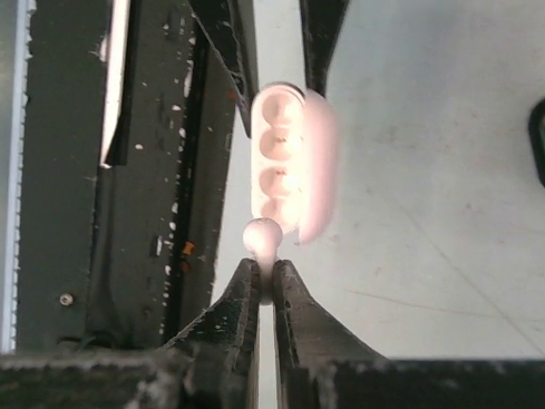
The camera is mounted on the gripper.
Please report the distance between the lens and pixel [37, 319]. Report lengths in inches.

14 inches

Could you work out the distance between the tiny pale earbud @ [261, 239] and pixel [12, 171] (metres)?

0.28 metres

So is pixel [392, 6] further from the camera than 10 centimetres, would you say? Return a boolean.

True

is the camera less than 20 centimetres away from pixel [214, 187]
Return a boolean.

False

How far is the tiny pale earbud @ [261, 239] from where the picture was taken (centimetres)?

15 centimetres

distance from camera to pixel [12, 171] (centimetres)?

35 centimetres

